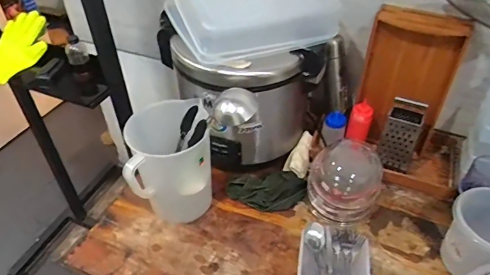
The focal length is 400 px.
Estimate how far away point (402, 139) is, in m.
1.062
